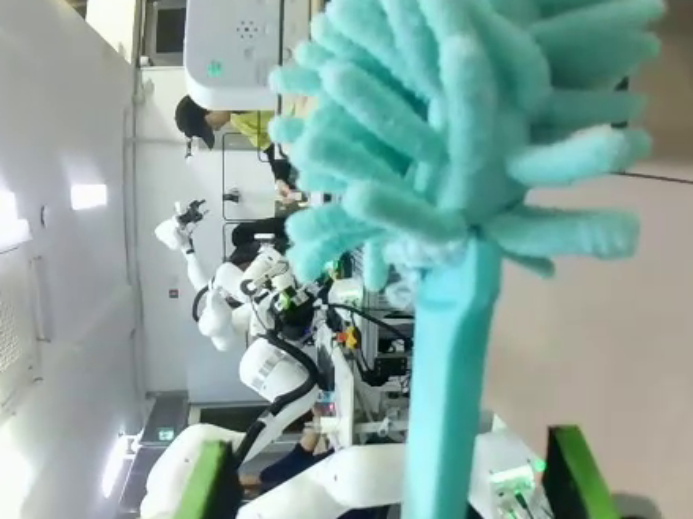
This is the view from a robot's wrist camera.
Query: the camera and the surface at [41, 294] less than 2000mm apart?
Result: No.
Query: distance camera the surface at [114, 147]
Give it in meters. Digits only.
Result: 4.958
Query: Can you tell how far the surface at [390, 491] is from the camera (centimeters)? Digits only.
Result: 89.0
